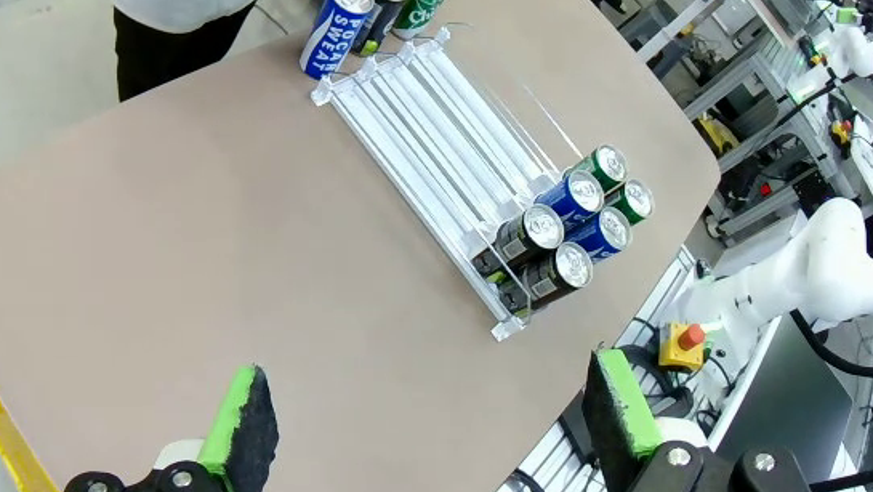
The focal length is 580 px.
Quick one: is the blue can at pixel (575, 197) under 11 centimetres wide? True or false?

True.

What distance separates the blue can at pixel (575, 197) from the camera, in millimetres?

Roughly 622 millimetres.

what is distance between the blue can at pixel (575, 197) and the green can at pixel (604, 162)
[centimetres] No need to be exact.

Roughly 8 centimetres.

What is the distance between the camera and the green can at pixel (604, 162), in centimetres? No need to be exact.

Roughly 66 centimetres.

